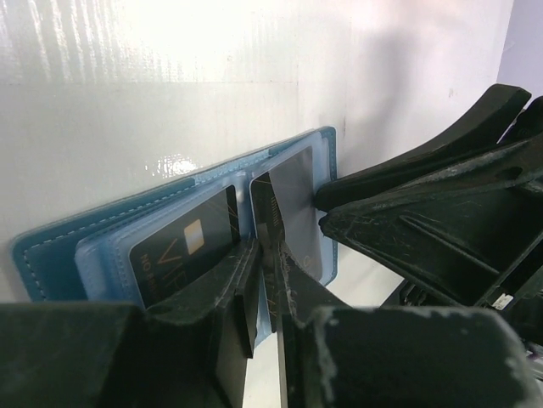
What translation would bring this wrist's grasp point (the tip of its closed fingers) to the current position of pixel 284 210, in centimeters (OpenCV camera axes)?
(0.9, -1.5, 1.4)

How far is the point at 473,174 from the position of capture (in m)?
0.146

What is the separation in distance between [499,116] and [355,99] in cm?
7.8

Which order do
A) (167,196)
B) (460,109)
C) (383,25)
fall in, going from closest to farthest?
(167,196) < (383,25) < (460,109)

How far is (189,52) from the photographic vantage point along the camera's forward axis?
0.371 ft

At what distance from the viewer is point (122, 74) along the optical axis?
9.8 cm

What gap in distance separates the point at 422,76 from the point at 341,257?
0.176 meters

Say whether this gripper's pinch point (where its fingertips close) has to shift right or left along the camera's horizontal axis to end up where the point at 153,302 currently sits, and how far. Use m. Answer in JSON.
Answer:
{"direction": "left", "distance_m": 0.037}

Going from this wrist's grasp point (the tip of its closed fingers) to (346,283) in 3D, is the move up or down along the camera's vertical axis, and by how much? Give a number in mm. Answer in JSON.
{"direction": "down", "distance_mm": 44}

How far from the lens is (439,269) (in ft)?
0.517

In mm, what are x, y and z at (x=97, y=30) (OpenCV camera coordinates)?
(-49, -48, 90)

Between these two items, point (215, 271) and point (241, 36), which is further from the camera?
point (241, 36)

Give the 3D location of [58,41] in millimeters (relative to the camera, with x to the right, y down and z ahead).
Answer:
(-55, -42, 84)

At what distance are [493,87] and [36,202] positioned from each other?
0.719ft

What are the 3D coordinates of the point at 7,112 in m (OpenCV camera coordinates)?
(-0.065, -0.023, 0.079)

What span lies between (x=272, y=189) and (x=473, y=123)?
11.5cm

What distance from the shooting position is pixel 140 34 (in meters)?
0.099

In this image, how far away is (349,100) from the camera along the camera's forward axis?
0.664 feet

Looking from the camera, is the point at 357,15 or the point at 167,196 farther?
the point at 357,15

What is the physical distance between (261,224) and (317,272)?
7.4 centimetres

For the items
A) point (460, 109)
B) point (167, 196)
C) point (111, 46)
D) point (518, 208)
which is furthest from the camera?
point (460, 109)

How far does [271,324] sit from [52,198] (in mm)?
123

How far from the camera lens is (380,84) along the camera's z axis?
0.229 m

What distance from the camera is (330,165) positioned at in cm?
19.7

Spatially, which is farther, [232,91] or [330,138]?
[330,138]

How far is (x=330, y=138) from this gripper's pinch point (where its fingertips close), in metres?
0.080

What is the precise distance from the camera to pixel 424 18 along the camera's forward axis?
0.863ft
